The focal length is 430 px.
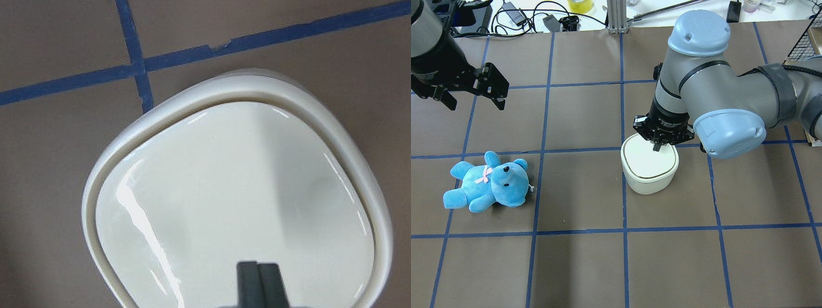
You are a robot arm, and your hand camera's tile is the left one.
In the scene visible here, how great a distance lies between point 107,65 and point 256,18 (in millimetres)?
113

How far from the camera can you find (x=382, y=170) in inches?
12.09

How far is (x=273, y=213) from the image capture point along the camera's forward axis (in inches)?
7.24

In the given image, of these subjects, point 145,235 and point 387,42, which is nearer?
point 145,235

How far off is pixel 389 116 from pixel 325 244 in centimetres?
15.1

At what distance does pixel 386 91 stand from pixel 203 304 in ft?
0.630

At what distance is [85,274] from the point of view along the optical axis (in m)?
0.369

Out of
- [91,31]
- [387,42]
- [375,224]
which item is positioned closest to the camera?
[375,224]

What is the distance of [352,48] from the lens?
28.7 centimetres

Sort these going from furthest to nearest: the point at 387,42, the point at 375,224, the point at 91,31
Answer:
the point at 91,31, the point at 387,42, the point at 375,224

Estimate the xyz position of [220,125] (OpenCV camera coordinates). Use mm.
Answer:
(6, -12, 176)

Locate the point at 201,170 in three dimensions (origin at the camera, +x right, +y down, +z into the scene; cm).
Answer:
(-0.2, 0.7, 18.3)

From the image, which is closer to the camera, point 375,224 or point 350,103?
point 375,224

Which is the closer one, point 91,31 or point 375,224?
point 375,224

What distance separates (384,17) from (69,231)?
0.290 meters

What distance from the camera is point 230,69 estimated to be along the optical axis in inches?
11.98

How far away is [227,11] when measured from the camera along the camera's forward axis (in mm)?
294

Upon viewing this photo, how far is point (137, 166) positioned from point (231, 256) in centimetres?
5.7

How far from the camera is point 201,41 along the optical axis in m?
0.302

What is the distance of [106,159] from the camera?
0.192 meters

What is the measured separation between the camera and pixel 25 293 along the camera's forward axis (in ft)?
1.259

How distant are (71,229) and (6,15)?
0.566 feet

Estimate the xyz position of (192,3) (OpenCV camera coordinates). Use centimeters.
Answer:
(-0.9, -10.5, 29.6)
